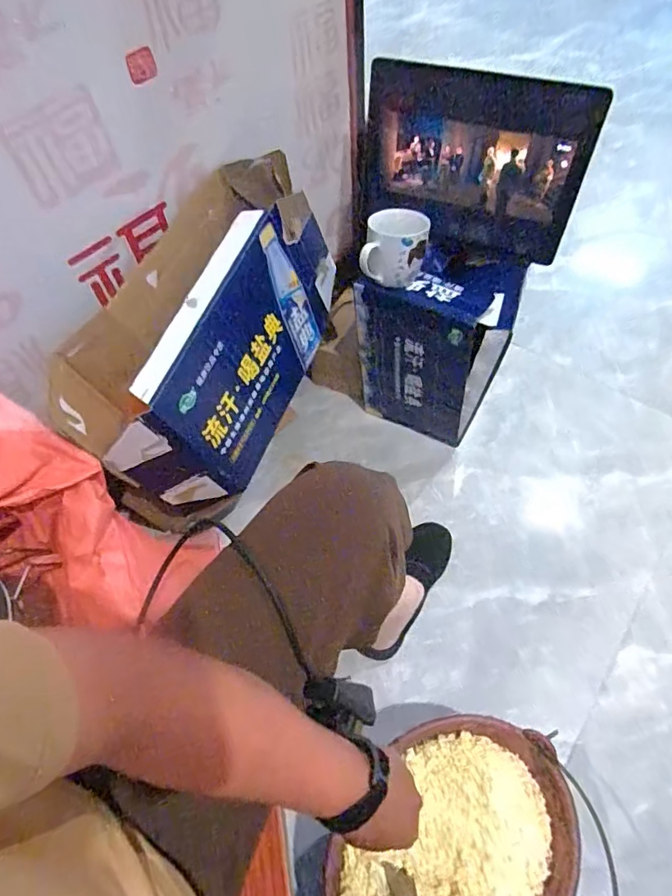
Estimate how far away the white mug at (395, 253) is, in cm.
72.0
